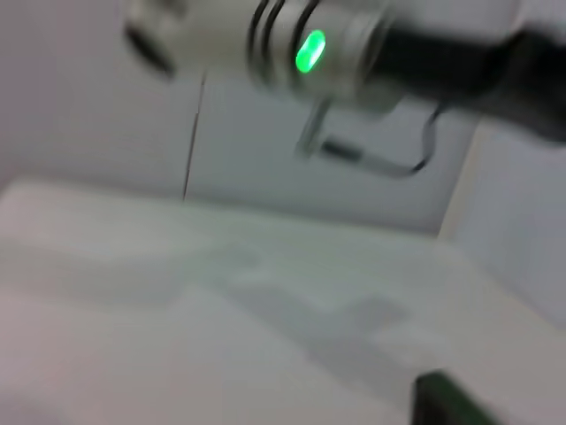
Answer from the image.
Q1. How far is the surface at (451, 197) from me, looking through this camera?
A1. 0.752 metres.

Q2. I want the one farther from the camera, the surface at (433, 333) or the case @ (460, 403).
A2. The surface at (433, 333).

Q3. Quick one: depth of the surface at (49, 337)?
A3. 0.371 metres.

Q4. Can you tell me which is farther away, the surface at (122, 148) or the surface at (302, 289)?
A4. The surface at (122, 148).

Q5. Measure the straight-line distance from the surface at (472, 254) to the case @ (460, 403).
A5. 0.472 metres.

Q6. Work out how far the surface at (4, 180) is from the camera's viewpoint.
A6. 0.630 metres.

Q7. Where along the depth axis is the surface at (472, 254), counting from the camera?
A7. 0.701 metres.

